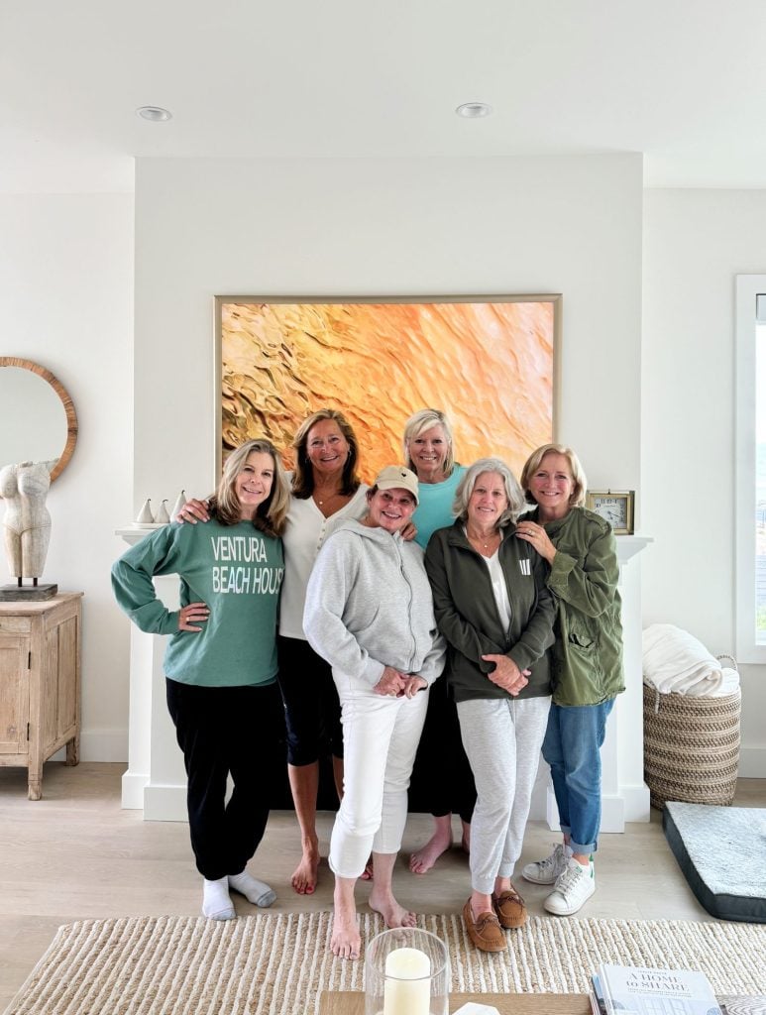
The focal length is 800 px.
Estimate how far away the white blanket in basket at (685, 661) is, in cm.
329.9
